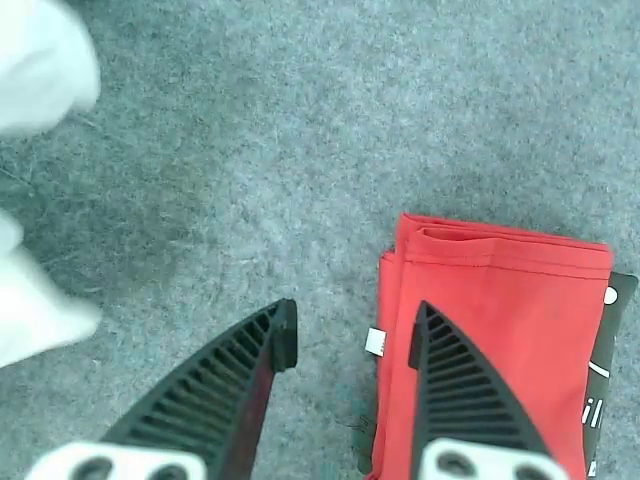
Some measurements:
Operator: What depth would a depth sensor at the camera report for the spot at pixel (415,286) (mm)? Number only.
Robot: 262
Operator: Depth estimate for the spot at pixel (216,119), please. Answer in mm. Number only.
Robot: 288
Operator: The spot at pixel (549,176) and the spot at pixel (471,350): which one is nearer to the camera?
Robot: spot at pixel (471,350)
Operator: What's the distance to the spot at pixel (393,356) from the camera position (mm)? Number only.
Robot: 263
Operator: distance from the spot at pixel (515,275) to the spot at pixel (471,350) (mm)? Number only.
Robot: 183
Operator: Find the distance between the spot at pixel (22,437) and the camera. Answer in mm. Number only.
Robot: 269
